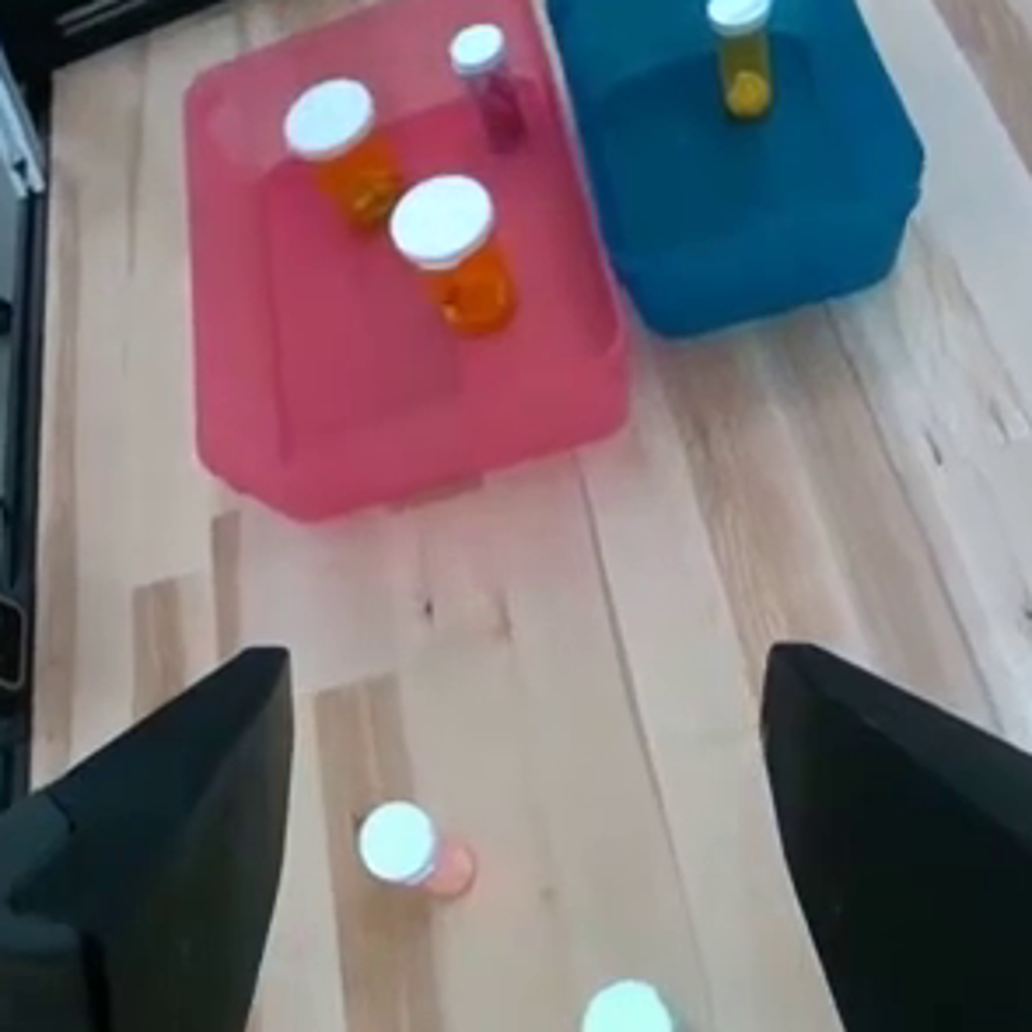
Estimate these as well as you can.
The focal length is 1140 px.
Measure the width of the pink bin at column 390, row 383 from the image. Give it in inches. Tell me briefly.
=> Looks like 8 inches.
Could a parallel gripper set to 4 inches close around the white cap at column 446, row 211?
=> yep
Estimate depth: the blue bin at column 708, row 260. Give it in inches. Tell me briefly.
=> 18 inches from the camera.
